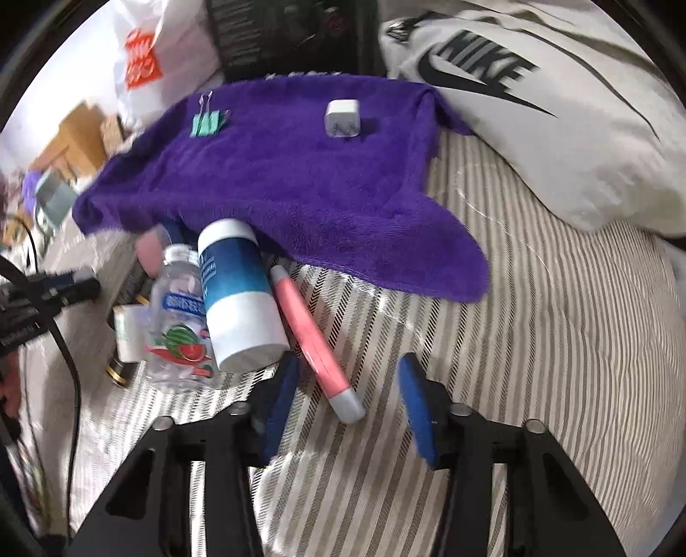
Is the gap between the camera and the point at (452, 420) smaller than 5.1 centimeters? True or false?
False.

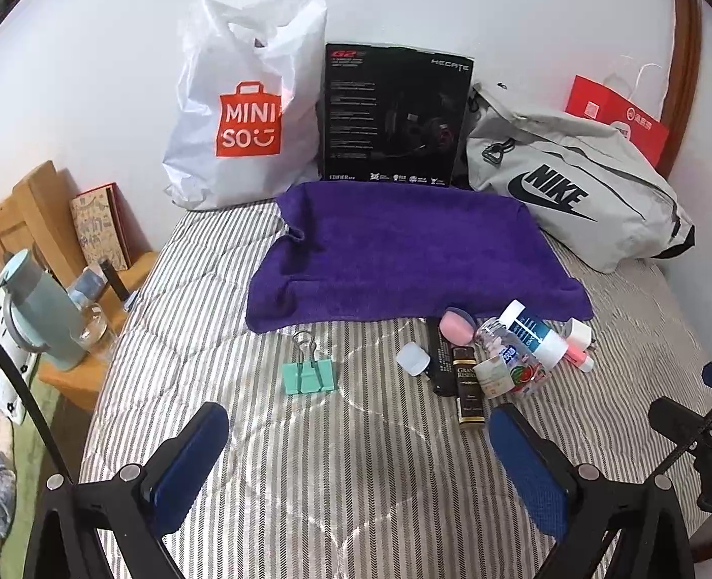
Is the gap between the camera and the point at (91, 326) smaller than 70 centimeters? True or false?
True.

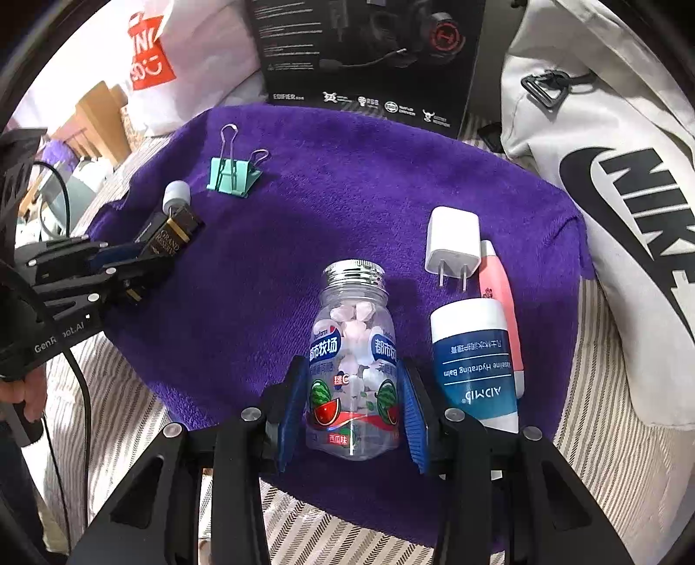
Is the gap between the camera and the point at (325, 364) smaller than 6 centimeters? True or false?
False.

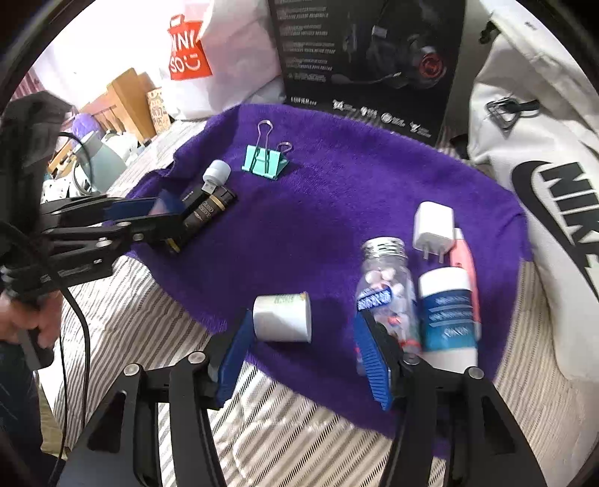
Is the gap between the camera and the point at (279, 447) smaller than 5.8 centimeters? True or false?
False.

